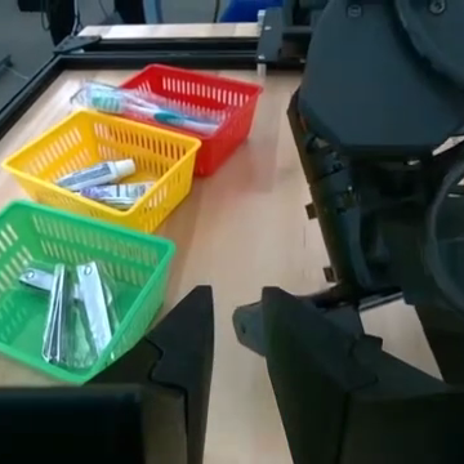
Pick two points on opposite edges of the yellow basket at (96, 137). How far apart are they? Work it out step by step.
Physical size: about 16.1 cm
Edge pixels: (26, 146), (189, 190)
Size in pixels = sqrt((189 - 26)^2 + (190 - 146)^2) = 169 px
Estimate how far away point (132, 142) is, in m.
0.42
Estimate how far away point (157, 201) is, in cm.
35.5
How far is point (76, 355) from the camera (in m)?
0.29
